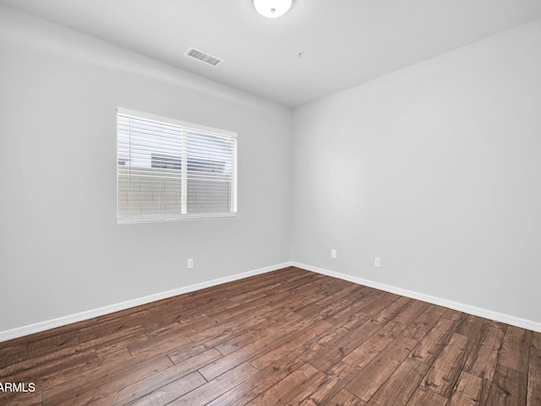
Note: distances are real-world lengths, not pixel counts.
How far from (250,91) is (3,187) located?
124 inches

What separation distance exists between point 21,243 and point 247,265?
2.67 metres

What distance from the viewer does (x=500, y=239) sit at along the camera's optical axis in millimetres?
2562

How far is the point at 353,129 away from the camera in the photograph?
150 inches

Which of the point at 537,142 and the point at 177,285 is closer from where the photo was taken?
the point at 537,142

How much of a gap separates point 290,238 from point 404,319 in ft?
7.99

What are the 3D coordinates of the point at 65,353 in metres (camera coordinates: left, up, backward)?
(1.66, -1.21, -2.01)

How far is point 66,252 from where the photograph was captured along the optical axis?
247 cm

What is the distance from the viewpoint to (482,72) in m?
2.65

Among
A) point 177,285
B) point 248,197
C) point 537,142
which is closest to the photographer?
point 537,142

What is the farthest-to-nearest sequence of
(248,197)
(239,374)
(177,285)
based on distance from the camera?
(248,197), (177,285), (239,374)

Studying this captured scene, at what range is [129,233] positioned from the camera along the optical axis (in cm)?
286

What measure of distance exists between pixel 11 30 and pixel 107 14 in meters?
0.83

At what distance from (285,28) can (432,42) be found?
1.61 m

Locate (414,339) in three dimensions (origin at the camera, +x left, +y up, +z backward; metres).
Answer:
(-1.28, -1.22, -2.22)

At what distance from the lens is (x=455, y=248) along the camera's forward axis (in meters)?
2.85

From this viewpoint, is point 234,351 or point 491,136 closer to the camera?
point 234,351

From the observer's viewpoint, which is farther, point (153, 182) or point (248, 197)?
point (248, 197)

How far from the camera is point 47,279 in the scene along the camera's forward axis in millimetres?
2370

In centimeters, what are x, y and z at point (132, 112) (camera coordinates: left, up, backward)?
(159, 104, -286)

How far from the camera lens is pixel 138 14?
2.32 meters

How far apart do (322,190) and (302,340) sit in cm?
254

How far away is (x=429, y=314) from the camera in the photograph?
2719mm
